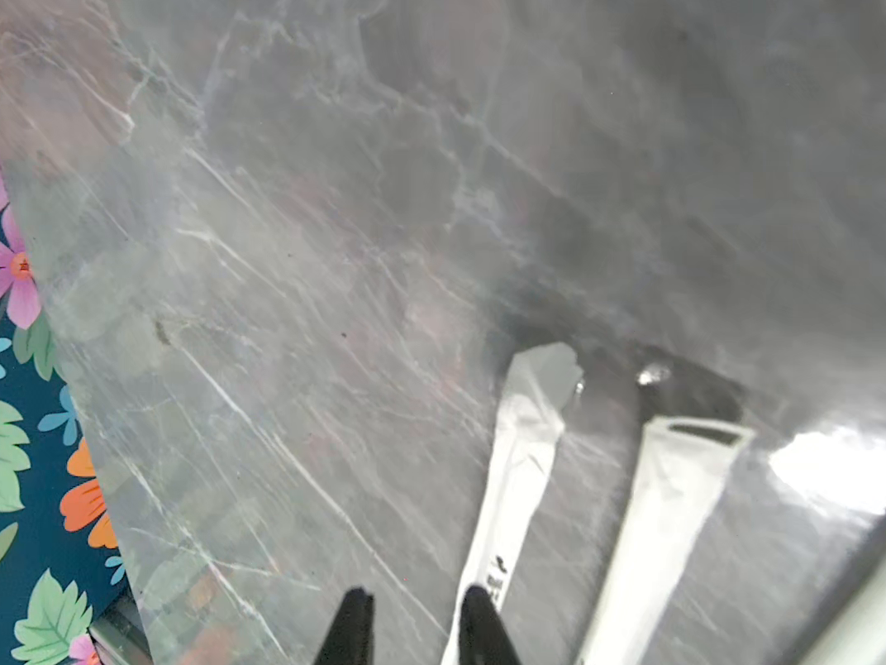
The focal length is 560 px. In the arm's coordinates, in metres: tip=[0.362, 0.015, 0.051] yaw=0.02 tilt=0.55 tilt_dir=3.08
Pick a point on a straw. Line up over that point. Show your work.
Straw: at (515, 490)
Where the gripper would land: (504, 485)
Offset right in the image ≈ 0.003 m
Offset up in the image ≈ 0.000 m
Image right, in the arm's axes = (cos(yaw), sin(yaw)) = (cos(0.02), sin(0.02)) = (1.000, 0.020)
Image up, in the arm's axes = (-sin(yaw), cos(yaw)) = (-0.020, 1.000)
Move = offset right × image right + offset up × image up = 0.003 × (1.000, 0.020) + 0.000 × (-0.020, 1.000) = (0.003, 0.000) m
Target = tip + move = (0.362, 0.015) + (0.003, 0.000) = (0.365, 0.015) m
Distance to move = √(0.003² + 0.000²) = 0.003 m
Lined up already (within 0.02 m)? 0.003 < 0.02, so yes
